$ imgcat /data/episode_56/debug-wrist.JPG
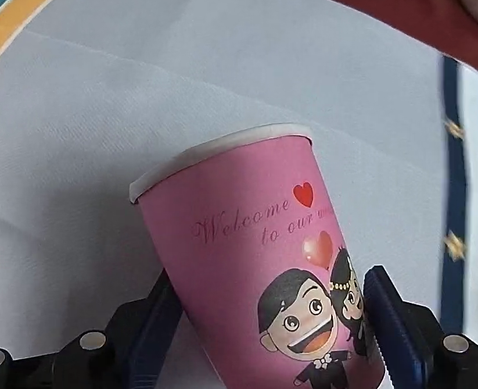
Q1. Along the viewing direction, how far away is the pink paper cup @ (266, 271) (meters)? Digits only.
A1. 0.084

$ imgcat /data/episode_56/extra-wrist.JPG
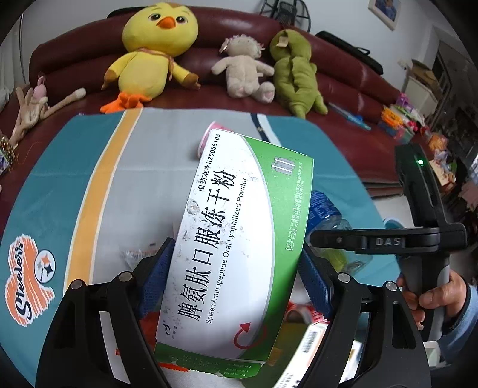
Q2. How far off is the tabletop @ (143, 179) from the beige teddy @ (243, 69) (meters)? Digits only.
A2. 0.702

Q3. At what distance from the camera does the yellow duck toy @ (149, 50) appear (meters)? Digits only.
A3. 0.484

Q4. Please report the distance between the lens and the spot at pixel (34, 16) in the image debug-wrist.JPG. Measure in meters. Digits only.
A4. 0.213

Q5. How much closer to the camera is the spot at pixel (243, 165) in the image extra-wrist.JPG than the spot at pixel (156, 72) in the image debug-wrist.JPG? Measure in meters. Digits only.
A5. 0.094

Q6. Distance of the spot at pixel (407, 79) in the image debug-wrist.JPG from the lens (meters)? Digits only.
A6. 0.229

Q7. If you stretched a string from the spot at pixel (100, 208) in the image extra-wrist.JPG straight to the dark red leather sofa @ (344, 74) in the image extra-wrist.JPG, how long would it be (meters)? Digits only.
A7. 1.469

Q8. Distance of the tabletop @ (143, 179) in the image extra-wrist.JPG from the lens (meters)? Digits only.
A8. 0.287

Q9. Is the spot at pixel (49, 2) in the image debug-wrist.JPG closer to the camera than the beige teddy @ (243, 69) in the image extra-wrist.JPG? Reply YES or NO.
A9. YES

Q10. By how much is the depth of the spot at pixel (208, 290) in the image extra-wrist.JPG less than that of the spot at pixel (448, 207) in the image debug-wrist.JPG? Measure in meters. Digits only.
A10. 0.102

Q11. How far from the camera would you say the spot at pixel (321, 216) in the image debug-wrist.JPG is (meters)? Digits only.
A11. 0.092

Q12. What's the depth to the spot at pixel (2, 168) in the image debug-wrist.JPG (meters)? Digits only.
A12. 0.165

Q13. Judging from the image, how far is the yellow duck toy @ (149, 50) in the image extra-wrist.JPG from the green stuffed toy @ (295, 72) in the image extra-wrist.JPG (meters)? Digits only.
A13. 0.635

